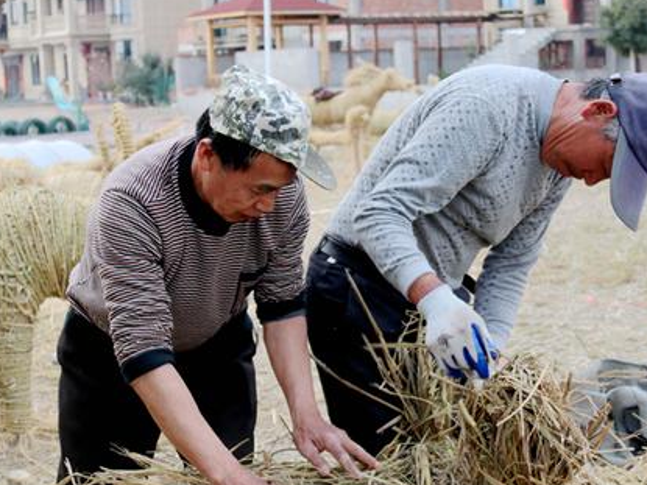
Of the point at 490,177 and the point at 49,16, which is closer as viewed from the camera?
the point at 490,177

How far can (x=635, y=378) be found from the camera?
369 cm

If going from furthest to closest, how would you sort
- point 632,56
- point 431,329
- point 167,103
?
point 167,103, point 632,56, point 431,329

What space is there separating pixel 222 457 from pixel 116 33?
4536 cm

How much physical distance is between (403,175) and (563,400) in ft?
2.21

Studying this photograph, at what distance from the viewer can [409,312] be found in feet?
9.79

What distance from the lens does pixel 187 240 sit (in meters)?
2.59

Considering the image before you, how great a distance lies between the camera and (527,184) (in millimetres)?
2856

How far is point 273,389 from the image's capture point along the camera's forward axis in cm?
585

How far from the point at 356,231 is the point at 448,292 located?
13.1 inches

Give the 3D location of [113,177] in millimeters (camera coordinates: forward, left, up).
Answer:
(2684, 468, 146)

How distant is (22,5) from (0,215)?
50032 millimetres

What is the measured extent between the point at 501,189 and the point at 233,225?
0.64m

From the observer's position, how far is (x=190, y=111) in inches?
1084

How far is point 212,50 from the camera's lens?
97.8 feet

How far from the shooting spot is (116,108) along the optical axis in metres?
6.06

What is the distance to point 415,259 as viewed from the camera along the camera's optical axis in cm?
262

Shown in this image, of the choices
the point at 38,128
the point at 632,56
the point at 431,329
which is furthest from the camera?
the point at 632,56

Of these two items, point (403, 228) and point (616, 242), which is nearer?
point (403, 228)

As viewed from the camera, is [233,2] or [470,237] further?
[233,2]

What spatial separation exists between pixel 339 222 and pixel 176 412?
0.87m

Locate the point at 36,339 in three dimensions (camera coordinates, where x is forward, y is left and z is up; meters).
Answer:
(7.19, 1.71, -0.58)

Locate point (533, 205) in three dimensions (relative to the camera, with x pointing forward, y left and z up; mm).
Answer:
(2991, -522, 93)
